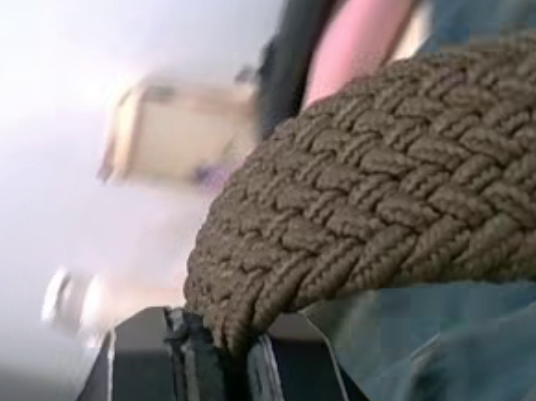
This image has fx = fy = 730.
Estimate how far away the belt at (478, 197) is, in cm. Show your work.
True span ≈ 2.3 cm
Opposite edges: (463, 47), (487, 279)
Span in pixels = √((487 - 463)² + (279 - 47)²) = 233 px
Distance from the camera = focal length · true span / span in pixels = 730 · 2.3 / 233 = 7.2 cm
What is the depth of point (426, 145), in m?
0.070
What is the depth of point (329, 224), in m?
0.071
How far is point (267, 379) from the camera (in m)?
0.070
